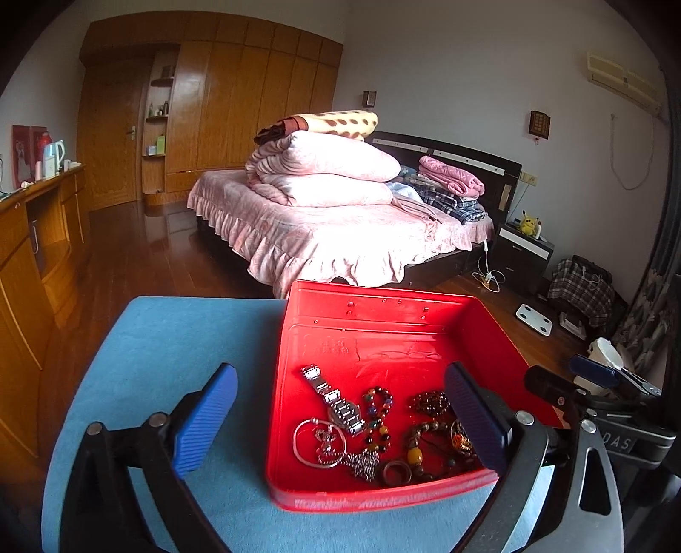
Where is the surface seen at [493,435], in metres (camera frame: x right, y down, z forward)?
(0.049, 0.047, 0.064)

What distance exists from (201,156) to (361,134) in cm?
241.8

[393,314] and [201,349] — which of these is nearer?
[201,349]

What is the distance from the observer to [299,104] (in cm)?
289.9

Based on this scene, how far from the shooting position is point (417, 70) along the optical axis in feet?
6.936

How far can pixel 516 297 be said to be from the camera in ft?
5.620

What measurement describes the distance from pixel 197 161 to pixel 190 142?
27.7 centimetres

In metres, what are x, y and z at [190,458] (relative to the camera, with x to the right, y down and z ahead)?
(-0.048, 0.054, 0.061)

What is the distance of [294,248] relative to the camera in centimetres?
87.9

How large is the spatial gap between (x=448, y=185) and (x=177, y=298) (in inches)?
65.10

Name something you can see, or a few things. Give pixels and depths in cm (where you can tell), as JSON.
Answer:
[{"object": "multicoloured bead bracelet", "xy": [379, 414]}, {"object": "shallow red plastic tray", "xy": [379, 292], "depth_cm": 31.3}, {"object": "thin silver bangle", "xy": [307, 437]}, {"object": "pink frilled cover", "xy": [332, 229], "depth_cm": 89.2}, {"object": "silver metal link watch", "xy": [334, 400], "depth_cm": 23.2}]

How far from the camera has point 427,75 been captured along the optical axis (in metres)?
2.059

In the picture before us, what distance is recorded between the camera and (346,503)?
12.4 cm

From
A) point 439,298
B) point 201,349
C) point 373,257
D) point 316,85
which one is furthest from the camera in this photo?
point 316,85

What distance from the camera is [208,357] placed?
25.7 cm

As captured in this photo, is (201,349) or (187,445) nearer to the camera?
(187,445)

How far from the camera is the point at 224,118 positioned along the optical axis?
7.937 ft

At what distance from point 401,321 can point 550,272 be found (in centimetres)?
233.3
